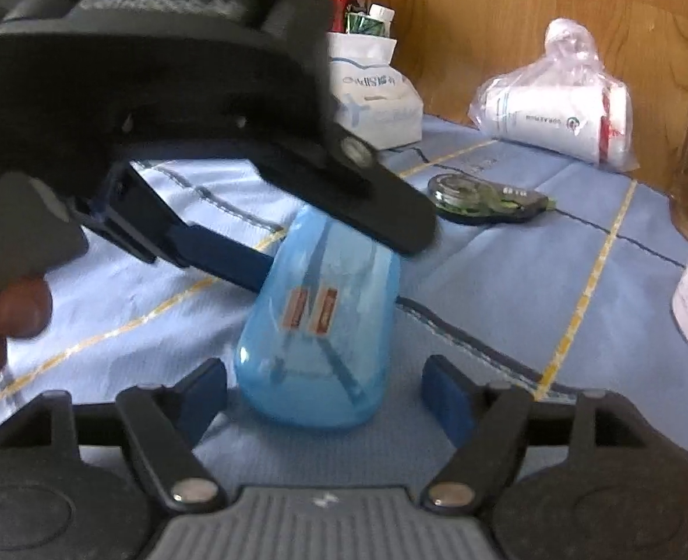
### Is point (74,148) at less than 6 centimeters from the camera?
No.

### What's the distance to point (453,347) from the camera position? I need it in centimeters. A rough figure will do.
18 centimeters.

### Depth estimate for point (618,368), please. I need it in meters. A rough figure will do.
0.16 meters.

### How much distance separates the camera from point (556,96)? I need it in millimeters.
371 millimeters.

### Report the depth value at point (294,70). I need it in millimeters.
63 millimeters.

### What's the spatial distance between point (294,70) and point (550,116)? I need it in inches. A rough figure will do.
16 inches.

